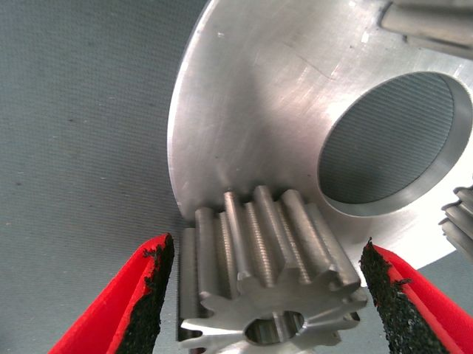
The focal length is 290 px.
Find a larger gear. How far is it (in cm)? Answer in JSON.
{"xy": [270, 279], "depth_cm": 6.9}
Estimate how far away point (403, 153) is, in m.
0.100
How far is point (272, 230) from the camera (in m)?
0.077
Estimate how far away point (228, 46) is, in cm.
6.6
